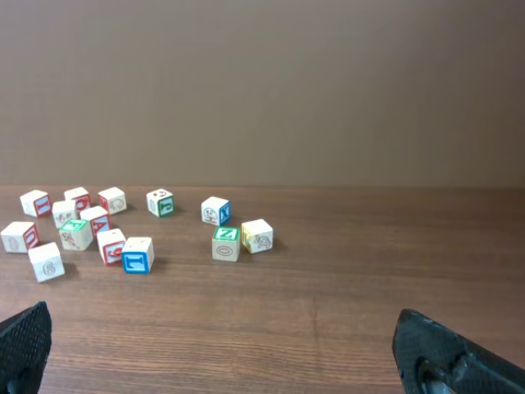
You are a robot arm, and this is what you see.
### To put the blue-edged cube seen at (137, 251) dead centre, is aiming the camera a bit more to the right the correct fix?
No.

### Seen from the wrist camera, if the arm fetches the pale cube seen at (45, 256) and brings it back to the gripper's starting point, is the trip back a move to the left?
No.

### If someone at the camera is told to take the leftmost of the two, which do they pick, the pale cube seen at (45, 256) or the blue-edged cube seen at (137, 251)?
The pale cube.

